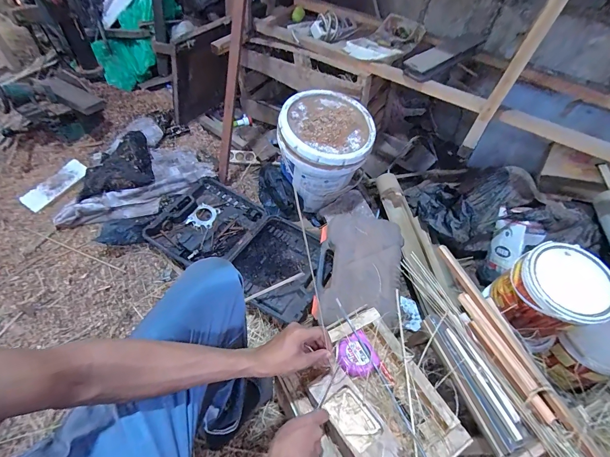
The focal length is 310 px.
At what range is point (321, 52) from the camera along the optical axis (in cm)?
108.2

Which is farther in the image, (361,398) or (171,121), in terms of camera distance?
(171,121)

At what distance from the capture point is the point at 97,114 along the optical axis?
118.5 centimetres

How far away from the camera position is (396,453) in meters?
0.483

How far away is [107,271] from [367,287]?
785 millimetres

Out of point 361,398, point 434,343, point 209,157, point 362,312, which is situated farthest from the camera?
point 209,157

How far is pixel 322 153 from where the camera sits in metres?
0.907

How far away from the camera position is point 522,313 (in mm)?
715

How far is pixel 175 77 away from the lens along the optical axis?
1203 mm

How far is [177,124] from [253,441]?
1170 millimetres

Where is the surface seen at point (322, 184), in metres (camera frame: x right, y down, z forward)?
(0.059, -0.147, 1.033)

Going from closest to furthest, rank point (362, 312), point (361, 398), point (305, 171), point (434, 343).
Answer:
point (361, 398) → point (434, 343) → point (362, 312) → point (305, 171)

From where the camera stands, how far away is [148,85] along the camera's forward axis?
60.05 inches

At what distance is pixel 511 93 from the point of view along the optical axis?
46.91 inches

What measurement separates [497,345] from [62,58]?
2.102 metres

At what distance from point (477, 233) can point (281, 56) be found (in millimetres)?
967

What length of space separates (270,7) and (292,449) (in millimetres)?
1539

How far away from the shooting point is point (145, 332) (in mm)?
440

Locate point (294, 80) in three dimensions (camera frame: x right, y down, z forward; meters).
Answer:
(-0.039, -0.546, 1.141)

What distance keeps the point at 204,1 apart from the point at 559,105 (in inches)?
67.69

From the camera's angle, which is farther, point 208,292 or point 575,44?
point 575,44

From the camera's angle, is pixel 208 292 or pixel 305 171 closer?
pixel 208 292

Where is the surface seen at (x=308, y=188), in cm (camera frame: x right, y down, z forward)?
(1.2, -13.7, 105.7)
